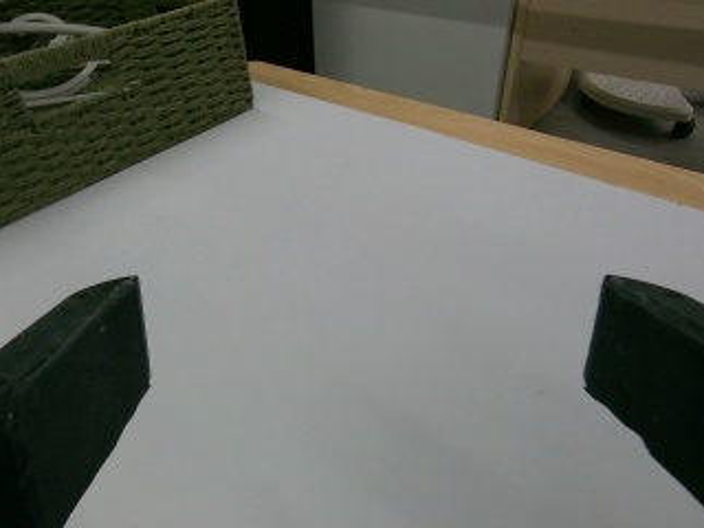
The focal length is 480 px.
Question: So how far is pixel (485, 47) from the basket near (23, 144)?
Answer: Around 133.6 cm, point to point.

Question: Give me the range from the camera to the basket near (23, 144).
Answer: 37.3 cm, roughly.

Question: I'm trying to figure out if pixel (432, 452) or pixel (166, 58) is closer to the camera. Which?
Answer: Pixel (432, 452) sits closer.

Question: From the camera's point of view, is pixel (478, 430) or pixel (60, 478) farther away?
Answer: Pixel (478, 430).

